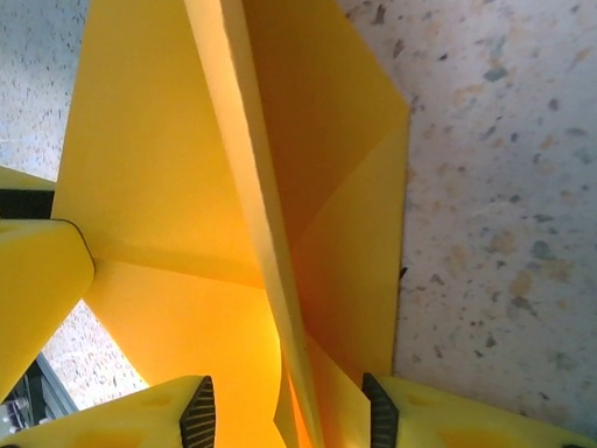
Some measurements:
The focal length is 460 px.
What's the depth to point (584, 250)?
The camera is 6.7 centimeters from point (584, 250).
Estimate the real-world distance between point (473, 352) and point (194, 210).
It comes to 6.7 centimeters.
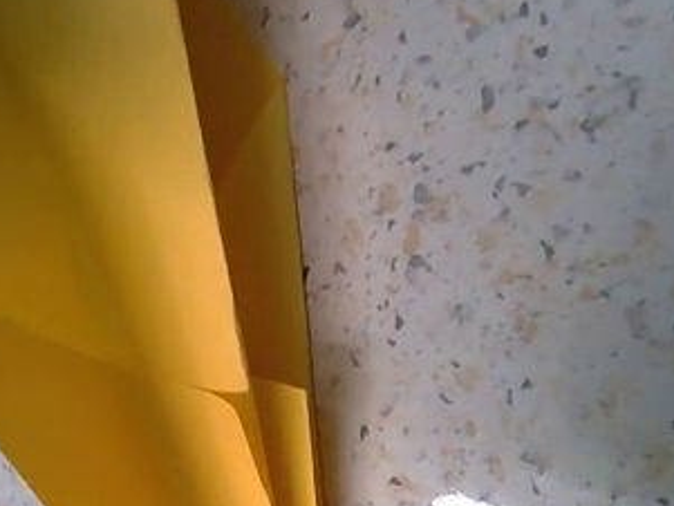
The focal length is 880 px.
What's the depth to point (511, 251)?
The camera is 11.6 centimeters from point (511, 251).
Estimate the real-world distance between point (419, 413) and point (298, 95).
It comes to 5.2 centimeters.
